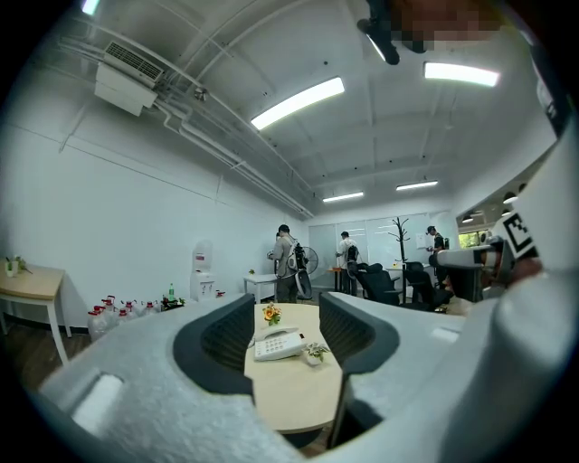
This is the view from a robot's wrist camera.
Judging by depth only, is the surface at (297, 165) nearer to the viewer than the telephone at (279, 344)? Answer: No.
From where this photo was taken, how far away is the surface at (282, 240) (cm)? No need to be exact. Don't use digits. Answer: Two hundred seventeen centimetres.
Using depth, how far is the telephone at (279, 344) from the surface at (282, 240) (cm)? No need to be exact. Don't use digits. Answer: One hundred seventy-five centimetres.
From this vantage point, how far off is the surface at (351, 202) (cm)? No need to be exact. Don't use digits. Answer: Four hundred ninety-six centimetres.
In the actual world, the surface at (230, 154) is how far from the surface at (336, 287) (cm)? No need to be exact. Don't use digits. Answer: Four hundred thirty-four centimetres.
